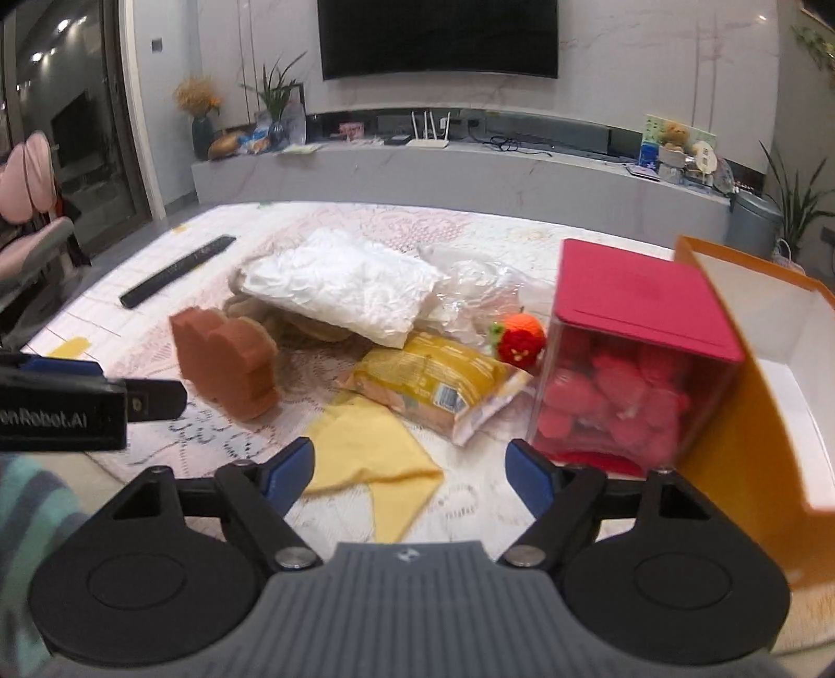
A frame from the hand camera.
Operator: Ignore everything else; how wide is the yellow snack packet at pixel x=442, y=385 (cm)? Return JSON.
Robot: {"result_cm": 6.5}
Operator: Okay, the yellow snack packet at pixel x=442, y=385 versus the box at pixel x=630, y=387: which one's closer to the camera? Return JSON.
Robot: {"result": "box"}
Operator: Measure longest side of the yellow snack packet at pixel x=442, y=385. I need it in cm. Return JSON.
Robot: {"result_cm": 9.7}
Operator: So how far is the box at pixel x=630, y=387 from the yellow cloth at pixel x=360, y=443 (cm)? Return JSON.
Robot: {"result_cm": 17.2}
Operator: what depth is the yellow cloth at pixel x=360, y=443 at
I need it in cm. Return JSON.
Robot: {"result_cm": 25.4}
